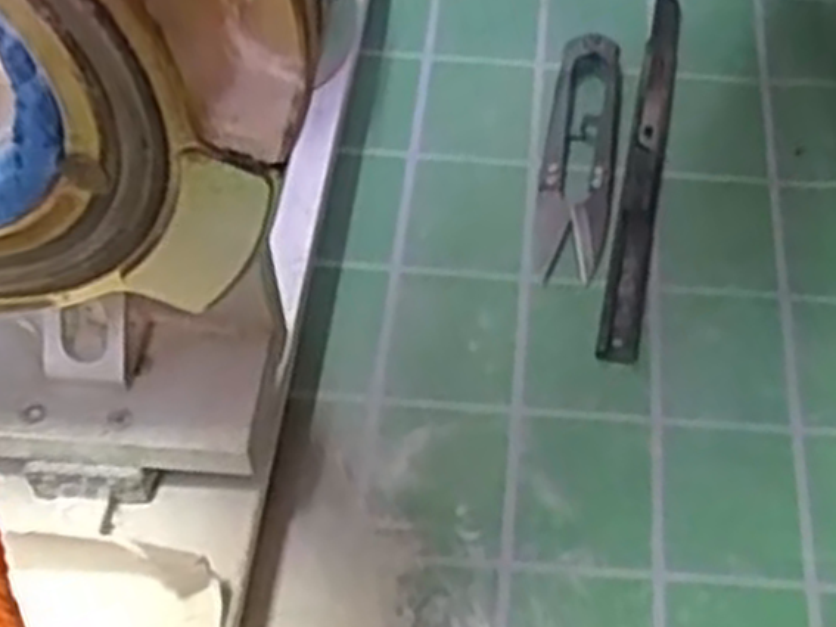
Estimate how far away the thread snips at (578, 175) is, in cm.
36.8
